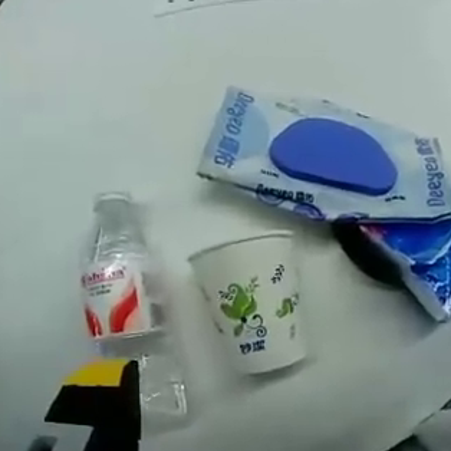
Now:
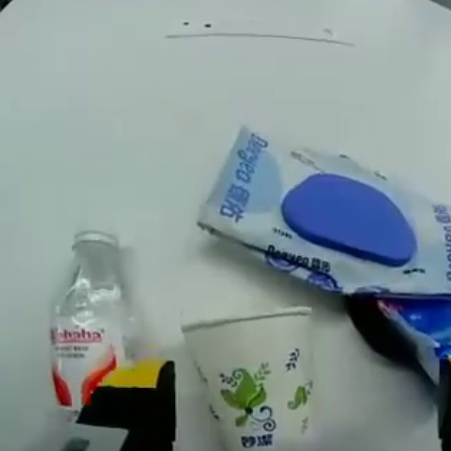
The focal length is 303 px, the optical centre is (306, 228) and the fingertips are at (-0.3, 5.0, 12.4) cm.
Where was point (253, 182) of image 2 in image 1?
[242, 133]
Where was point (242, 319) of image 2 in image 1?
[233, 242]
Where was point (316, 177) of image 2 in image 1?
[300, 122]
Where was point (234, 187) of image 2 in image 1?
[226, 139]
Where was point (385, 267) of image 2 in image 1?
[367, 196]
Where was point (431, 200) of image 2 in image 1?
[413, 135]
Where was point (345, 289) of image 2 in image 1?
[328, 216]
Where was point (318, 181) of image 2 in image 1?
[301, 125]
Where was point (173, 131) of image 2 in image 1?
[168, 100]
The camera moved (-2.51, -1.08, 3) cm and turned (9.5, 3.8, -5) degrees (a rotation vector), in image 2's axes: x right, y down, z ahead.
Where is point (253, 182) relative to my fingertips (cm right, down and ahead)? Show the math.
In image 1: (242, 133)
Lens distortion: too large to triangulate
Estimated depth ≈ 21.1 cm
Right of the camera = (x - centre x) · depth / focal length = (253 - 306) · 21.1 / 303 = -3.7 cm
Down from the camera = (y - centre y) · depth / focal length = (182 - 228) · 21.1 / 303 = -3.2 cm
From the fingertips = (right, down, depth) - fingertips = (-3.7, -3.2, 21.1) - (-0.3, 5.0, 12.4) = (-3.4, -8.2, 8.7) cm
Between the fingers? no
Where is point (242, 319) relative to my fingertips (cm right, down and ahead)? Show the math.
In image 1: (233, 242)
Lens distortion: small
Corrected for the turn = (233, 242) rotated by (-9.5, -3.8, 5) degrees = (206, 286)
Parallax in x = 206 - 242 = -36 px
Pixels from centre = 206 - 306 = -100 px
Depth = (focal length · move right - pixels from centre · move ahead) / parallax = (303 · (-2.51) - (-100) · 3) / (-36) = (-760.53 - (-300)) / (-36) = -460.53 / (-36) = 12.8 cm
Right of the camera ≈ -2.9 cm
Down from the camera ≈ 4.0 cm
From the fingertips = (right, down, depth) - fingertips = (-2.9, 4.0, 12.8) - (-0.3, 5.0, 12.4) = (-2.6, -1.0, 0.4) cm
Between the fingers? maybe
